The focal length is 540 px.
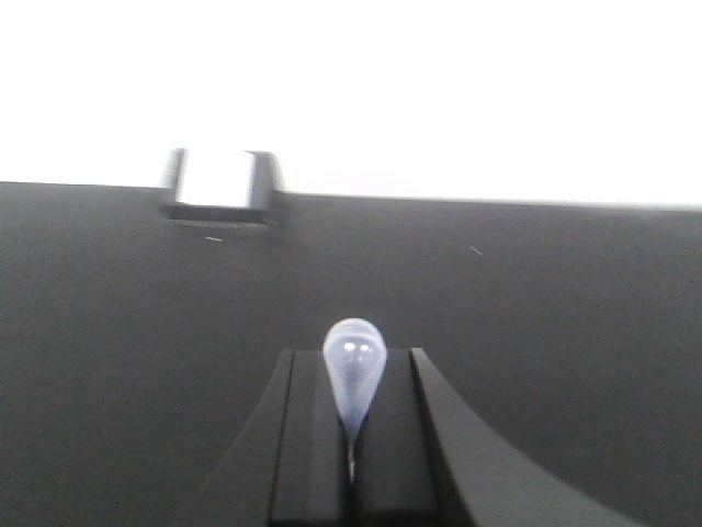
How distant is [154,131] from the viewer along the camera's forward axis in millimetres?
747

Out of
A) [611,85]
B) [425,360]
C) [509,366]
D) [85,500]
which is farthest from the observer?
[611,85]

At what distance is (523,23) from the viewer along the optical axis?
63.5 centimetres

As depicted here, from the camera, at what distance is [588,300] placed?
600mm

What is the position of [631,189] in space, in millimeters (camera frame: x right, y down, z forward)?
(385, -78, 744)

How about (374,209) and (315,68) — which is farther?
(374,209)

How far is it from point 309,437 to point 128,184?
78.8 cm

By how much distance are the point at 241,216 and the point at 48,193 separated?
1.030ft

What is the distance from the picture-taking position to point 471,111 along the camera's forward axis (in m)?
0.699

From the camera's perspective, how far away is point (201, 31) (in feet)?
2.185

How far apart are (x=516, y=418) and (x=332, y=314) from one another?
21.0cm

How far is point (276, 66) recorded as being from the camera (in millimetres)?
684

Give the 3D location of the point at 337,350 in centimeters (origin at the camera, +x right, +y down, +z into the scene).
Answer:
(-0.3, 2.2, 11.3)

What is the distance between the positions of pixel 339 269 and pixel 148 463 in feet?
0.971

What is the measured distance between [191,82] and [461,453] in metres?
0.705

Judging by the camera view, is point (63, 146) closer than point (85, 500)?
No

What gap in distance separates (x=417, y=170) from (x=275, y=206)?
0.673 ft

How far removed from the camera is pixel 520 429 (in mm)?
465

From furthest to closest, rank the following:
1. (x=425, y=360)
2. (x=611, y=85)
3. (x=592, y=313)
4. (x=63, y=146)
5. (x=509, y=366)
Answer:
(x=63, y=146)
(x=611, y=85)
(x=592, y=313)
(x=509, y=366)
(x=425, y=360)

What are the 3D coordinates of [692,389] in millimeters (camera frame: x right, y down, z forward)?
(315, 131, 500)

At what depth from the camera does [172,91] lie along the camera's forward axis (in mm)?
712

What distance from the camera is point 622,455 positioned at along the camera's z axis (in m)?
0.445

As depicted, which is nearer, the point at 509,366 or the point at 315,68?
the point at 509,366
